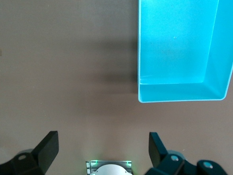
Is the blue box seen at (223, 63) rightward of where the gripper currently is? yes
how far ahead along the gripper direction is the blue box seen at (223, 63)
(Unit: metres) 0.255 m
